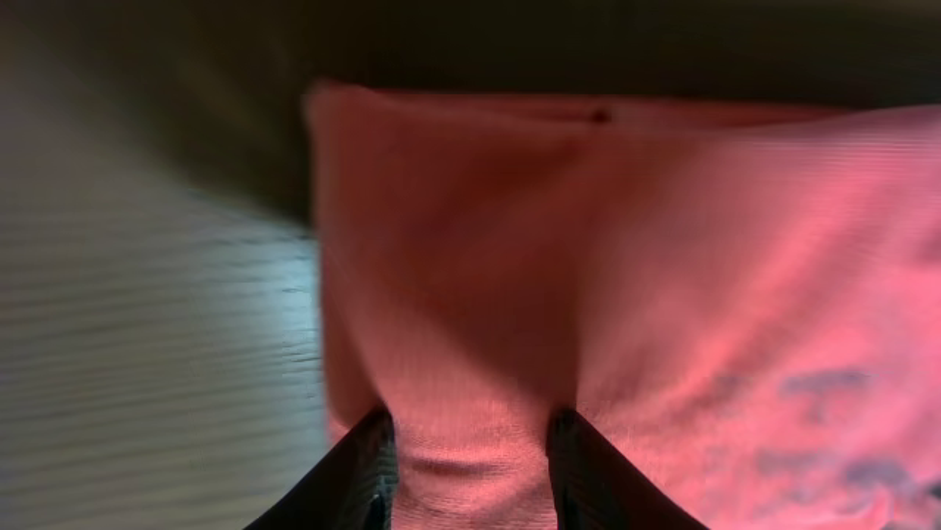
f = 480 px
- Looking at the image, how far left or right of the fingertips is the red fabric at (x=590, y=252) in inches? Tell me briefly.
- Approximately 1.0 inches right.
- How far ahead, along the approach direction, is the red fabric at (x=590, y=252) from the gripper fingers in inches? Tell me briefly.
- 1.0 inches or so.
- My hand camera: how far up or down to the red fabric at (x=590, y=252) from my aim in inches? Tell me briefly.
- Approximately 1.1 inches up.
